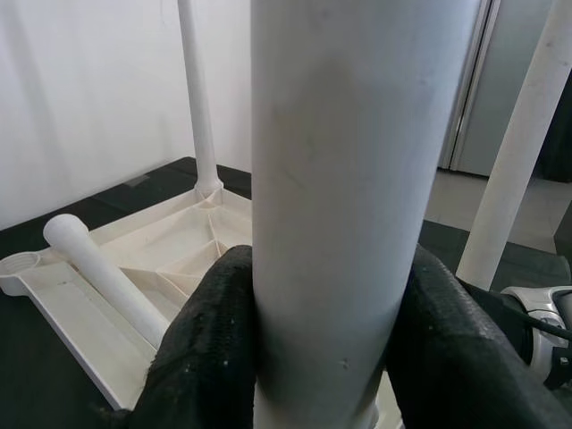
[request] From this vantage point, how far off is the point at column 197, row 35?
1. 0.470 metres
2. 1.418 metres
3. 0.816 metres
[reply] 1
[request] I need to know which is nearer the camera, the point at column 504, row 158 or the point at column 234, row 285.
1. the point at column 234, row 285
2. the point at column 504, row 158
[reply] 1
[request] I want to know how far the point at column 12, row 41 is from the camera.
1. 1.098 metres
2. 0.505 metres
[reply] 2
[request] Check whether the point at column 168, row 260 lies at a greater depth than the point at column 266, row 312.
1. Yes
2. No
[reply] 1
